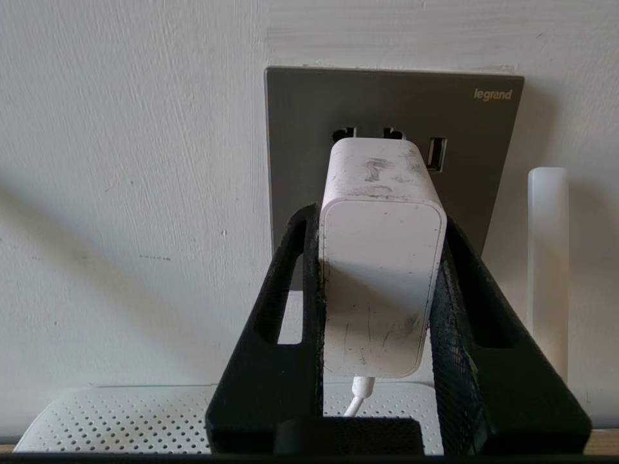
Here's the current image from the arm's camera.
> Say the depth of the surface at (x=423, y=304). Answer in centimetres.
10.6
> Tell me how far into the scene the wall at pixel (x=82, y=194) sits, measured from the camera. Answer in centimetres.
16.9
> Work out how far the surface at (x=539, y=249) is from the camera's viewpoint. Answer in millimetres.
164
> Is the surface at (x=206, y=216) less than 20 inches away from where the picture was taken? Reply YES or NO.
YES
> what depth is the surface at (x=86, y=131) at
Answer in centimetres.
15.7
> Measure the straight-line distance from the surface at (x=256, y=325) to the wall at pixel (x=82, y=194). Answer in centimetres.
12.0
